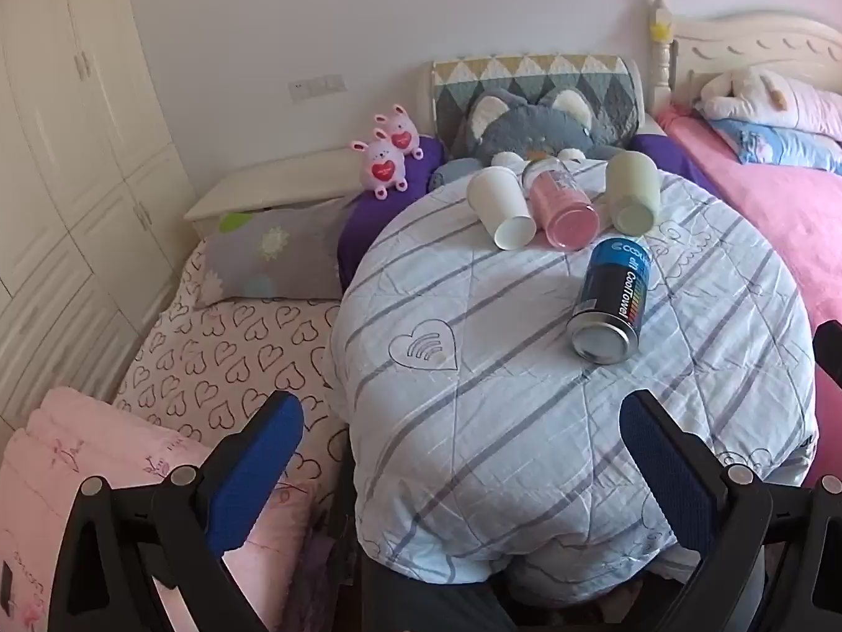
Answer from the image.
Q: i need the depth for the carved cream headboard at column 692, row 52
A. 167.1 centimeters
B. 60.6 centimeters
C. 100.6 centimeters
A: C.
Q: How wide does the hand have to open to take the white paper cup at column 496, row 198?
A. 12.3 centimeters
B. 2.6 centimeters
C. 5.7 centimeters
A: C.
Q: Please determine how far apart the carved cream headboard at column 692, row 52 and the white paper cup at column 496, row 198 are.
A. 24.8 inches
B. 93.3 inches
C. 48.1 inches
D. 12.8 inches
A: C.
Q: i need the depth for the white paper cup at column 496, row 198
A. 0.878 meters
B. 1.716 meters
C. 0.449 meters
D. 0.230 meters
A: C.
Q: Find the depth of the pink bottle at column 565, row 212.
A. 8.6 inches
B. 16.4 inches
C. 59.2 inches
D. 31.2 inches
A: B.
